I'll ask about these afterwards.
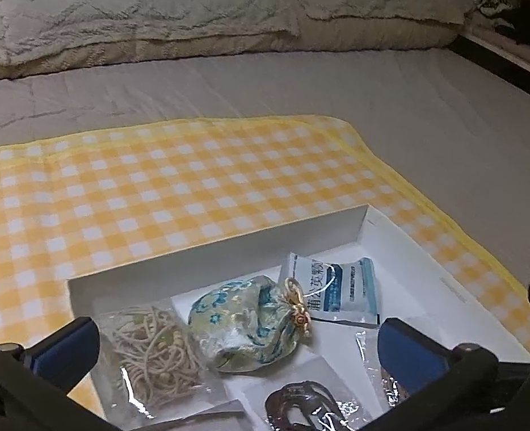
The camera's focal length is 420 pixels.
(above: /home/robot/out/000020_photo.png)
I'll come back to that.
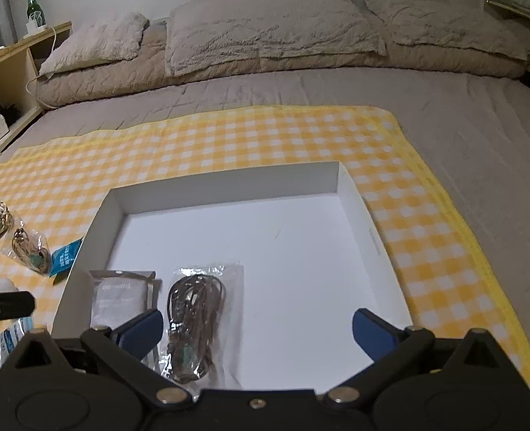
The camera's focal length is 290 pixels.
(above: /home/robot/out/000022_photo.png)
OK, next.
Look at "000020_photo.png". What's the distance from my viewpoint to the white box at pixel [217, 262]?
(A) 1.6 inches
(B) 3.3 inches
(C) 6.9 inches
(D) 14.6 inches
(D) 14.6 inches
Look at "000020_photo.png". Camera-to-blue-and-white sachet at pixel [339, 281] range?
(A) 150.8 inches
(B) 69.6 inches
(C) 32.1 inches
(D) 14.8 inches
(D) 14.8 inches
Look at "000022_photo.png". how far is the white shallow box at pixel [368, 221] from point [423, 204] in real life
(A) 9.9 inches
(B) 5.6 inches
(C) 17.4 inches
(B) 5.6 inches
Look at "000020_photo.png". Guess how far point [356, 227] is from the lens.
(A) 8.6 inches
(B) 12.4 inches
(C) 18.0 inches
(C) 18.0 inches
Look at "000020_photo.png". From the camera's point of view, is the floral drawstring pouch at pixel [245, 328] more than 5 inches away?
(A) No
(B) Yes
(B) Yes
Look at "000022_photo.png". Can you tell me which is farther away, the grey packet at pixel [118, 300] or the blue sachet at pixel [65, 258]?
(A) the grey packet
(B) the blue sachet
(B) the blue sachet
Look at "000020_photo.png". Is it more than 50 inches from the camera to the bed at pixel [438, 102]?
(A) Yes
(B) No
(B) No
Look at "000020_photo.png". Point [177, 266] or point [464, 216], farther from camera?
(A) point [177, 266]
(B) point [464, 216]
(B) point [464, 216]
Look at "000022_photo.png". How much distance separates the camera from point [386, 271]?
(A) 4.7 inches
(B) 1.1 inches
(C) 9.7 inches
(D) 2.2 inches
(C) 9.7 inches
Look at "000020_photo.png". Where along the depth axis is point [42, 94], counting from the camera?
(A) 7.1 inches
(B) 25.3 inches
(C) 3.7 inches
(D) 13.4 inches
(B) 25.3 inches
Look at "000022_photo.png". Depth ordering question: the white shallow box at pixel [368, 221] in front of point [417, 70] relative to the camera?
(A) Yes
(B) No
(A) Yes
